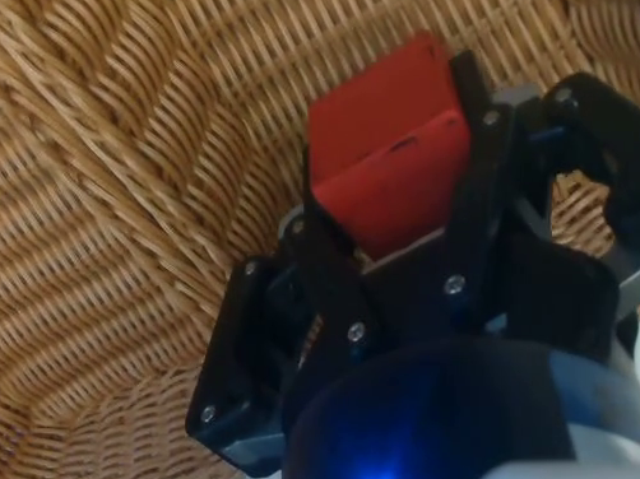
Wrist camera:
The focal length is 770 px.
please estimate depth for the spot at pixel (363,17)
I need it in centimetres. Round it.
30
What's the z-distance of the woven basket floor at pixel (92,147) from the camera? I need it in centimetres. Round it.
27
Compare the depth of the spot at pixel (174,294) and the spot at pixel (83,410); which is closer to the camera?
spot at pixel (174,294)
